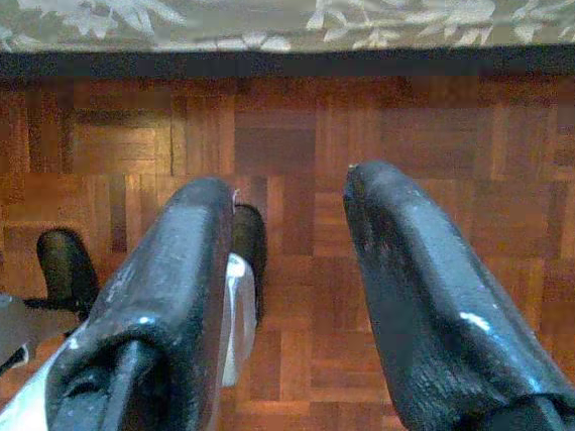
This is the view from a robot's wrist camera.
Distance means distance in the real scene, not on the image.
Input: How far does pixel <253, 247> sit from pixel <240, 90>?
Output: The estimated distance from pixel <253, 247> to pixel <240, 90> is 0.249 m.
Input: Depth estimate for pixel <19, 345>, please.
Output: The image puts pixel <19, 345> at a depth of 0.452 m.
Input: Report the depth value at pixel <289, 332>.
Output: The distance from the camera to pixel <289, 332> is 0.689 m.
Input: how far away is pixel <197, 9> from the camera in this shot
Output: The depth of pixel <197, 9> is 0.357 m.
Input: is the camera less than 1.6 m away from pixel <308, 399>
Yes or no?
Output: Yes.
